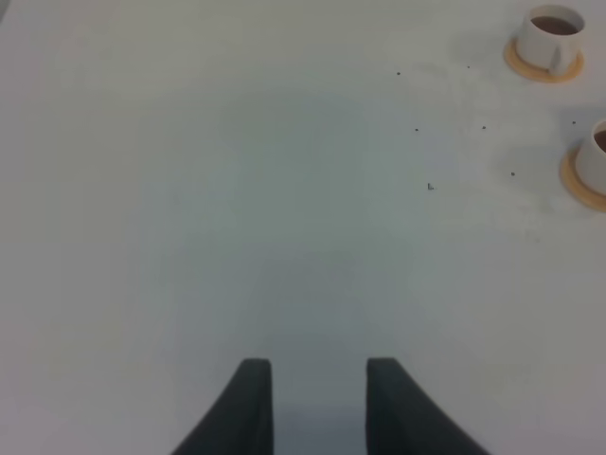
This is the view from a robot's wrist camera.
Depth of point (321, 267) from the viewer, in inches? about 14.0 inches
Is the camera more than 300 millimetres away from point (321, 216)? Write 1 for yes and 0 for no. 1
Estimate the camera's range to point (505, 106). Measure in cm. about 42.7 centimetres
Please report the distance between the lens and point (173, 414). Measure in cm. about 31.1 centimetres
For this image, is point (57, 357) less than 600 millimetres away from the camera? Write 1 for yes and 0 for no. 1
